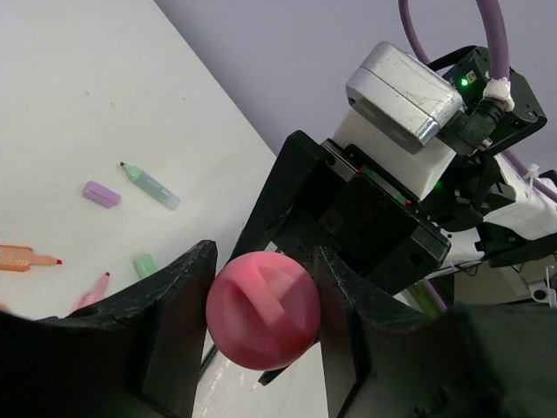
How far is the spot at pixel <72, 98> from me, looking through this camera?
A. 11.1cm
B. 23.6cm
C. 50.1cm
C. 50.1cm
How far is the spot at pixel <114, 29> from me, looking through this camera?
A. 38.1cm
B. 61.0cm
B. 61.0cm
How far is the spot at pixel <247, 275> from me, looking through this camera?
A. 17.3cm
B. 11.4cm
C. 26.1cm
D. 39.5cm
B. 11.4cm
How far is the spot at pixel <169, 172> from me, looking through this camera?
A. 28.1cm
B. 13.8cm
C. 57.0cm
C. 57.0cm
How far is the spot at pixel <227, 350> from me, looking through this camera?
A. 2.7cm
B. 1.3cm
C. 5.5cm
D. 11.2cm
D. 11.2cm
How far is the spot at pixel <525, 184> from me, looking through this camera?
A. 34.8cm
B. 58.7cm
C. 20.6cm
A. 34.8cm
